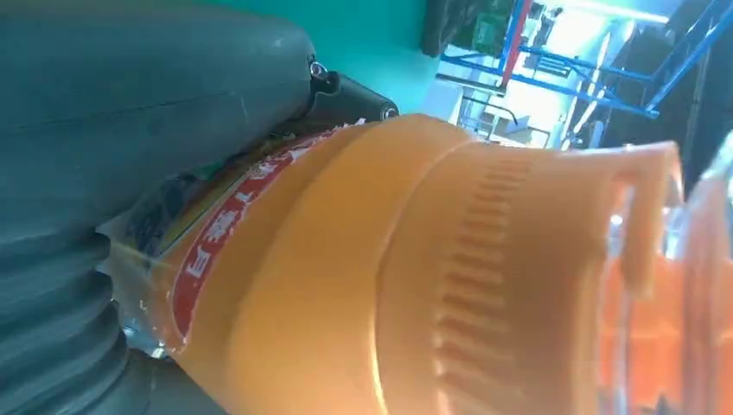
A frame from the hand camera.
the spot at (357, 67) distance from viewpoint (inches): 24
